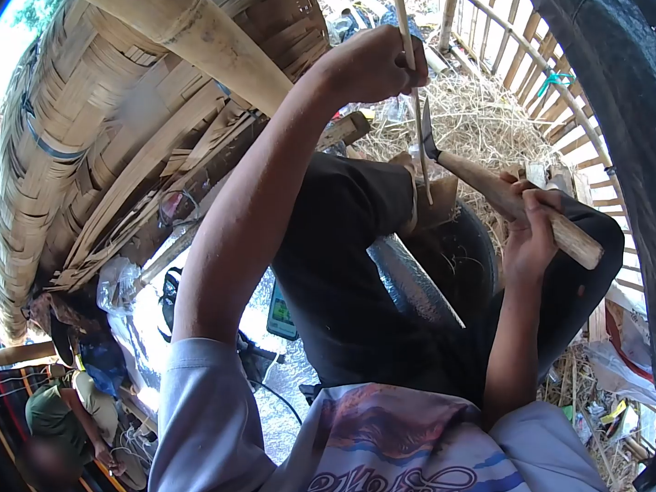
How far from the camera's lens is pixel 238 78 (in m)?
0.366

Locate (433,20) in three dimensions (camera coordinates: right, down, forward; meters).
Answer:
(0.506, -1.209, 1.060)

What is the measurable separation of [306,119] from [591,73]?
67.0cm

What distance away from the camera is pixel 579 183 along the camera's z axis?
2.147 feet

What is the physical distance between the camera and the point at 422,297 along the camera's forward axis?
0.533 metres

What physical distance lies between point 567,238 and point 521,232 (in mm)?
84

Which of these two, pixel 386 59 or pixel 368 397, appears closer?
pixel 386 59

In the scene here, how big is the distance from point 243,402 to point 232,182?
0.175 metres

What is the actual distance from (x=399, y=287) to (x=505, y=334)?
257 millimetres

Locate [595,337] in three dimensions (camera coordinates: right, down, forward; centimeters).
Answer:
(85.6, 32.1, 56.8)

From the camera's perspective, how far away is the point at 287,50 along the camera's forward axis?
43.7 centimetres

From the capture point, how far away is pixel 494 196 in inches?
11.18

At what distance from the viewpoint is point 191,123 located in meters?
0.492

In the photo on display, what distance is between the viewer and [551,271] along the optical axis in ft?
0.946

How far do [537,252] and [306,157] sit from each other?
247 millimetres

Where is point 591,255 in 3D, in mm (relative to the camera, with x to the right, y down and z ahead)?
(259, 12, 187)

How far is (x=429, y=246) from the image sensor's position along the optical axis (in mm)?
770

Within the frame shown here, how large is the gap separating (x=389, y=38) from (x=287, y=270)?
0.768 feet

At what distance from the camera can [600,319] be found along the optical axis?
575mm
